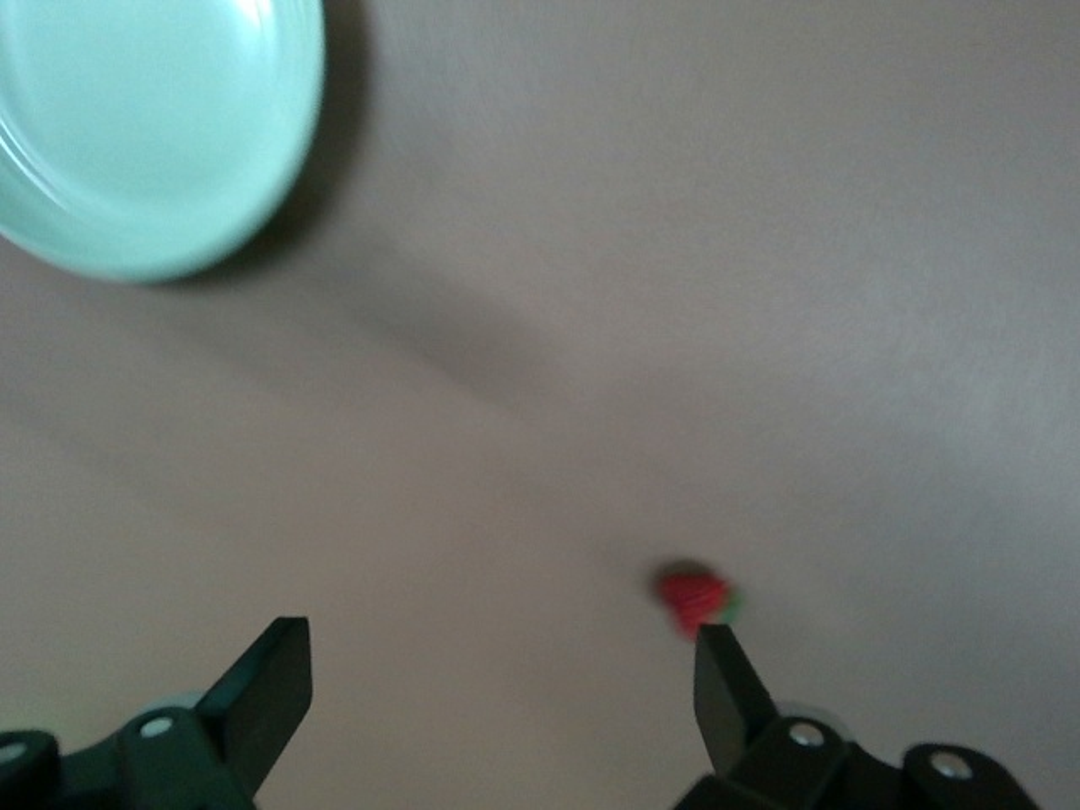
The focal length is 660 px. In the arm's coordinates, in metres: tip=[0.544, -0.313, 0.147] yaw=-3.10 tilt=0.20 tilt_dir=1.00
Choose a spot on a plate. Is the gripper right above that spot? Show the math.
Plate: pixel (152, 127)
Spot straight below the gripper: (559, 468)
Offset right in the image: about -0.176 m
Offset up in the image: about 0.154 m
Image right, in the arm's axes = (cos(yaw), sin(yaw)) = (cos(-3.10), sin(-3.10)) = (-0.999, -0.042)
Image up, in the arm's axes = (-sin(yaw), cos(yaw)) = (0.042, -0.999)
Move = offset right * image right + offset up * image up = -0.176 * (-0.999, -0.042) + 0.154 * (0.042, -0.999) = (0.182, -0.146) m
New position = tip + move = (0.544, -0.313) + (0.182, -0.146) = (0.726, -0.459) m
Distance to move = sqrt(0.182^2 + (-0.146)^2) = 0.233 m
Lined up (within 0.02 m)? 0.233 >= 0.02, so no
